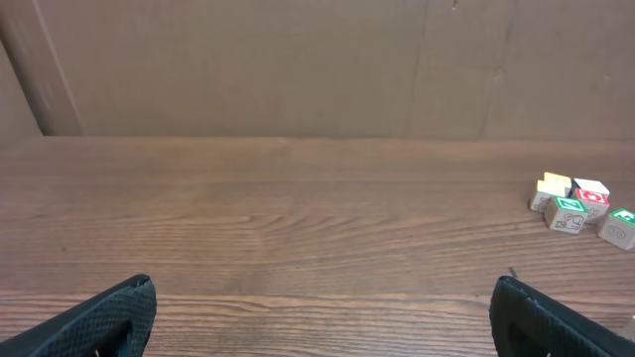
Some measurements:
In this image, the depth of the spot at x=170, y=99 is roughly 60.2 centimeters.
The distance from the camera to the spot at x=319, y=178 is 48.1 centimeters.
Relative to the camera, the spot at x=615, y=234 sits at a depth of 35.7 centimeters.
